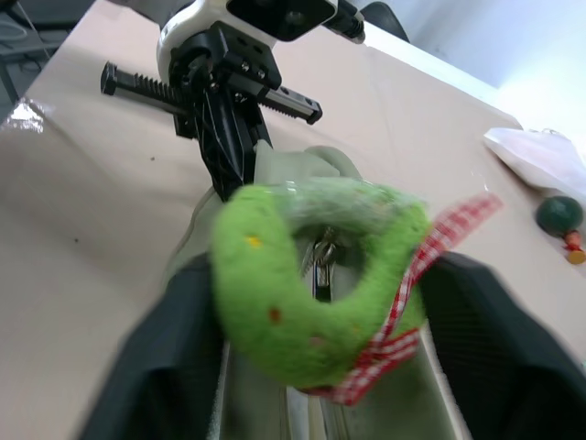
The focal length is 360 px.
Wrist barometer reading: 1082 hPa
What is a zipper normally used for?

Opening and closing fabric items

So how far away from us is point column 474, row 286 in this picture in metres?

0.073

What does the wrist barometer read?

1082 hPa

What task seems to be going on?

Robot grippers seem to be handling a zippered fabric item, perhaps to open or close it.

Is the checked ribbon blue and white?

No, the checked ribbon is red and white.

